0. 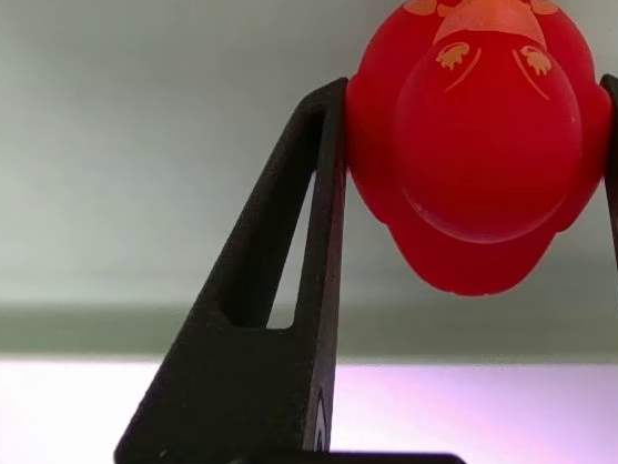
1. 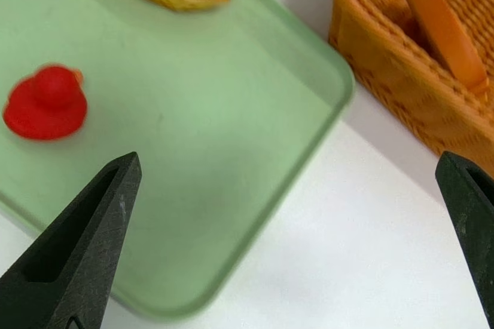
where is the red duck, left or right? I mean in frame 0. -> right
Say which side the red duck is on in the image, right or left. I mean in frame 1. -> left
